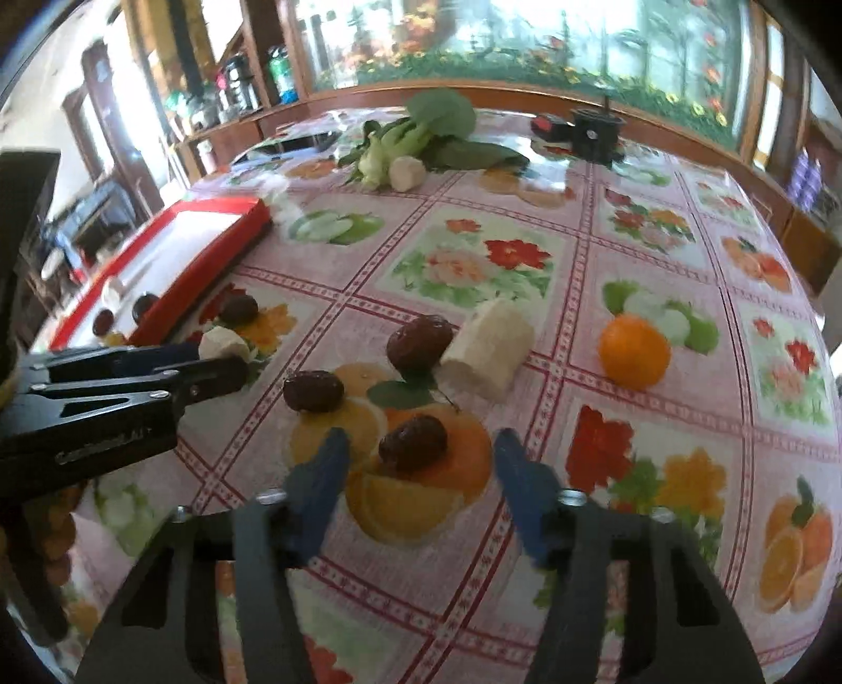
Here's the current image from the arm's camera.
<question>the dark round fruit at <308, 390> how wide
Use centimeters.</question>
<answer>1.8 centimeters</answer>
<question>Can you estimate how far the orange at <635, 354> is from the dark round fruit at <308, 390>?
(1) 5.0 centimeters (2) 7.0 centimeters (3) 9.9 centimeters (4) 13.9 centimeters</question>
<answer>4</answer>
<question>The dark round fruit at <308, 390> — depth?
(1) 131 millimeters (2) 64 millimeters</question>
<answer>1</answer>
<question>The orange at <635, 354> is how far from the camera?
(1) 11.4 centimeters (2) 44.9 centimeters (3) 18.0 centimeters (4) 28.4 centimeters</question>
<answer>1</answer>
